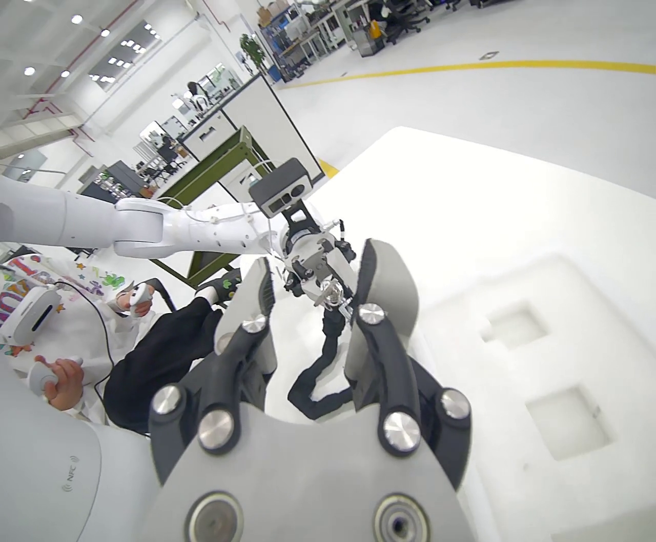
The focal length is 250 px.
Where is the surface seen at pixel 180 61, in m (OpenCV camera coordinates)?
(-2.780, -3.864, 4.595)

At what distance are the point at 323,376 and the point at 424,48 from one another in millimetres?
3241

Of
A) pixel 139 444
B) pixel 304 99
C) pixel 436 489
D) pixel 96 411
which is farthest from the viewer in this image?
pixel 304 99

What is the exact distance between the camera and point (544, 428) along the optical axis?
0.628ft

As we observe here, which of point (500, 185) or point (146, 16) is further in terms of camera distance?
point (146, 16)

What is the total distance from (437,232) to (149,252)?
0.509 meters

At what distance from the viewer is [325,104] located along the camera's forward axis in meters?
3.075

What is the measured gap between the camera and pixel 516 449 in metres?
0.190

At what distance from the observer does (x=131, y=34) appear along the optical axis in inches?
165.37

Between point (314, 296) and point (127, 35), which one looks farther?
point (127, 35)

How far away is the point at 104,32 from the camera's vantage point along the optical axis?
3.994 meters

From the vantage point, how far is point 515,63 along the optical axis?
1467 mm

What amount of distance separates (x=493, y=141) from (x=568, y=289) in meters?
1.333

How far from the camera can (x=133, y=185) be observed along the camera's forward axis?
425.7 cm

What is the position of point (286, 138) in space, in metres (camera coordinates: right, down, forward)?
(-0.262, -0.892, 1.817)

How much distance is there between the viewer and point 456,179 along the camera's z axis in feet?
1.439

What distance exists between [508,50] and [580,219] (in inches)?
84.59

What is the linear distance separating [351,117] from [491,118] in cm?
139.4

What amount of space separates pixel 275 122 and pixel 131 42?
520.1 centimetres

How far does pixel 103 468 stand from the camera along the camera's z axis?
0.272m

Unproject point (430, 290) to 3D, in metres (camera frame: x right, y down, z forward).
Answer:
(0.158, 0.047, 0.353)

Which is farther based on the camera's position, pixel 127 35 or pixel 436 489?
pixel 127 35

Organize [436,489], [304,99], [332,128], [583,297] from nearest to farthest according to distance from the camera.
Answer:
1. [436,489]
2. [583,297]
3. [332,128]
4. [304,99]
